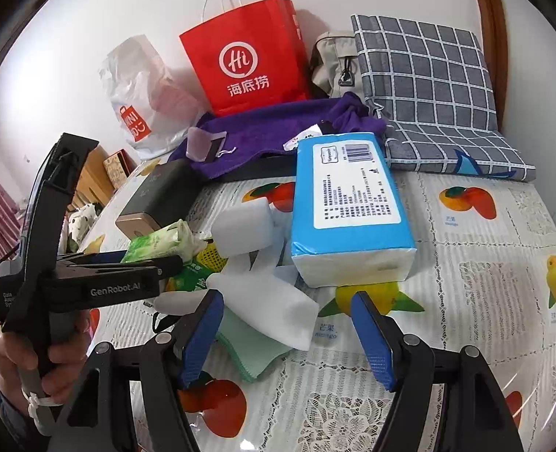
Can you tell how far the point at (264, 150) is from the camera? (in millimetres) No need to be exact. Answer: That's 275 mm.
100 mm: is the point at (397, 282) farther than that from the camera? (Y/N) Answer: Y.
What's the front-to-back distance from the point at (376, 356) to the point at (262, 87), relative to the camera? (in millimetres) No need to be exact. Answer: 338 mm more distance.
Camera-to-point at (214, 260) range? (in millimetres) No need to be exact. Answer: It's roughly 217 mm from the lens.
